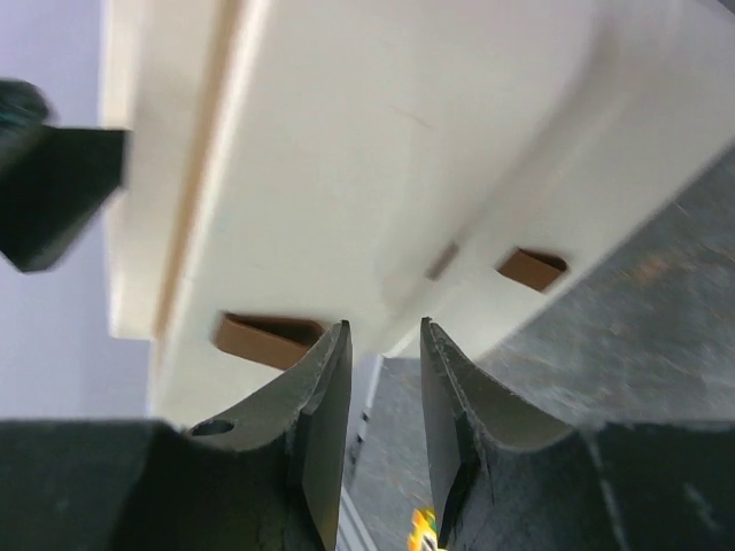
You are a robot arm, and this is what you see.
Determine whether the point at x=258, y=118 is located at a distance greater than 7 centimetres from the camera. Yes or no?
Yes
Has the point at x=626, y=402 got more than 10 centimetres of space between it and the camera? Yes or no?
Yes
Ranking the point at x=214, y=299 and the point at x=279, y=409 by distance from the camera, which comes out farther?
Depth comparison of the point at x=214, y=299 and the point at x=279, y=409: the farther is the point at x=214, y=299.
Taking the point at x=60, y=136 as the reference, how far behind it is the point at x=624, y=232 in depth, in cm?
The front-to-back separation from the point at x=60, y=136 back to the point at x=624, y=232 is 6.1 centimetres.
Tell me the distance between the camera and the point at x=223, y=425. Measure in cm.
Measured from the camera, the point at x=223, y=425 is 7.5 centimetres away.
